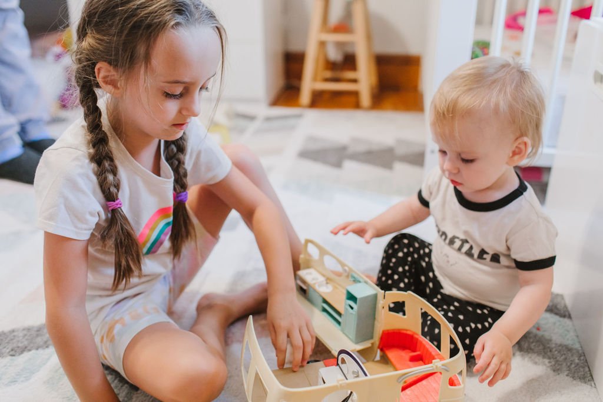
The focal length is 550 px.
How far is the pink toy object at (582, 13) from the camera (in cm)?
120.8
